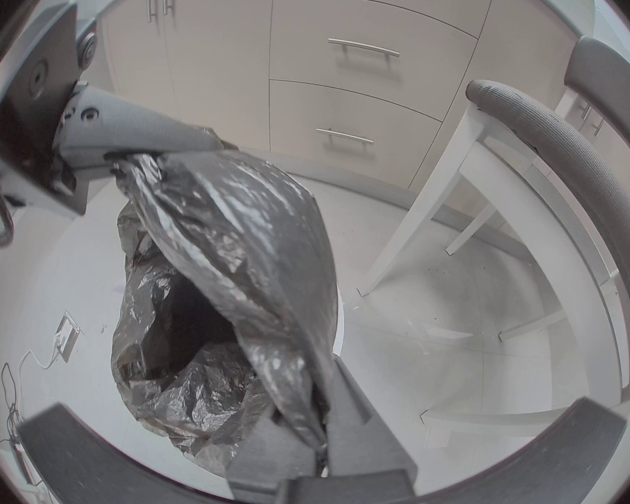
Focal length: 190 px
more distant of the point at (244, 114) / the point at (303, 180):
The point at (303, 180).
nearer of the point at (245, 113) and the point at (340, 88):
The point at (340, 88).
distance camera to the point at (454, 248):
0.54 metres.
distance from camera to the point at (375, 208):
0.64 metres.
